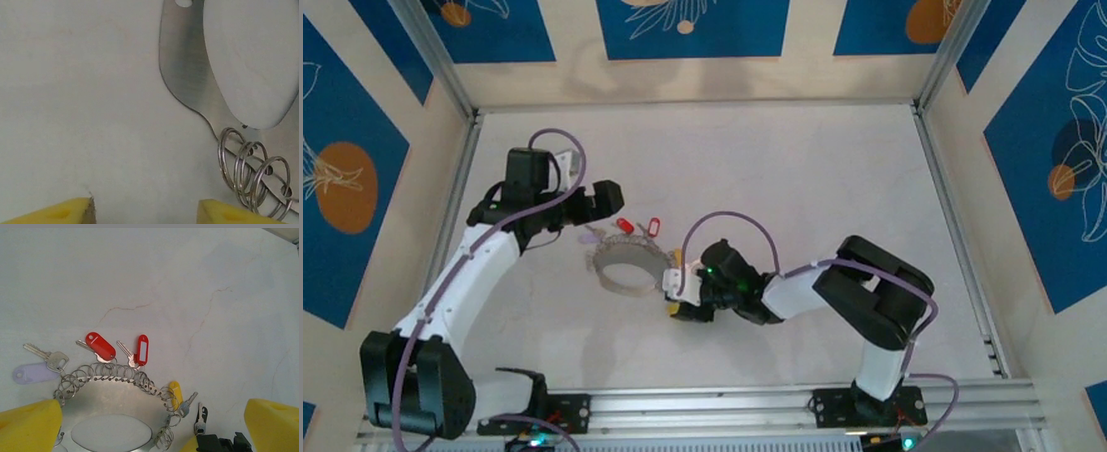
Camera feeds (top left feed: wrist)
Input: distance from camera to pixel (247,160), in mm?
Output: About 124 millimetres
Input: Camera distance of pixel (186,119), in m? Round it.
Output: About 0.13 metres
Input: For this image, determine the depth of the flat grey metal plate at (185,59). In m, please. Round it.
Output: About 0.14 metres
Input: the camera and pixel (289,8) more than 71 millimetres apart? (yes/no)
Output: Yes
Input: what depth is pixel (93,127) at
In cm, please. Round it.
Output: About 12 centimetres
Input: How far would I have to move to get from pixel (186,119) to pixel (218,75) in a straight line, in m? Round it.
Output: About 0.03 metres
